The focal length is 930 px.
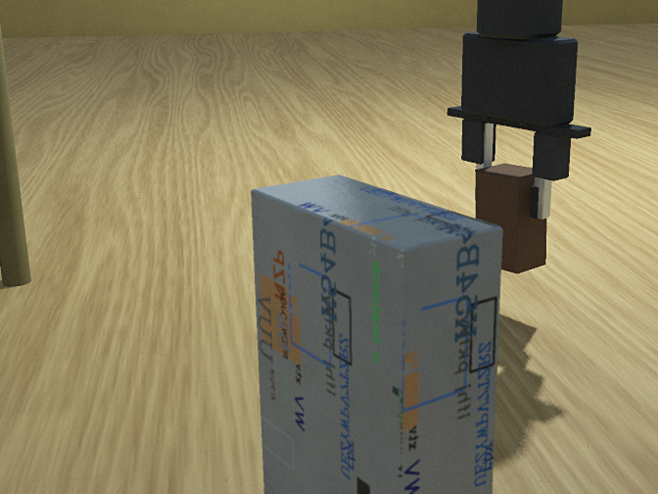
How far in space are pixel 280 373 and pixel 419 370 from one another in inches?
3.03

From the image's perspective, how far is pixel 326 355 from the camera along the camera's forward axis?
30.9cm

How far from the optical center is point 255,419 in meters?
0.544

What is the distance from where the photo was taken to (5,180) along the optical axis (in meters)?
0.748

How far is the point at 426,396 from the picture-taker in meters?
0.281

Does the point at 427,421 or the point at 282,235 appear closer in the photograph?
the point at 427,421

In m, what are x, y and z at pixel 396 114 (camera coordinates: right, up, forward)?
(0.113, 0.224, 1.564)

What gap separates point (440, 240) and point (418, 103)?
143.2cm

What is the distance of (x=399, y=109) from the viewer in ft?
5.291

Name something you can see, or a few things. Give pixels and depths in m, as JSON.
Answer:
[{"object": "block", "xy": [512, 214], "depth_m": 0.650}]

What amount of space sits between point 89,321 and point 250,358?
0.145 metres

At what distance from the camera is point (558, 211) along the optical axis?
3.170 ft

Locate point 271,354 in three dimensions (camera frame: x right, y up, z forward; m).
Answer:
(-0.021, -0.039, 0.342)

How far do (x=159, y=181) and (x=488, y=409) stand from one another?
0.872 metres

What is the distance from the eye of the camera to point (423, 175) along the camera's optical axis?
112.9 centimetres

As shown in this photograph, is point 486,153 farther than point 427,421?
Yes

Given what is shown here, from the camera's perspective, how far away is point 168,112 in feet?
5.307
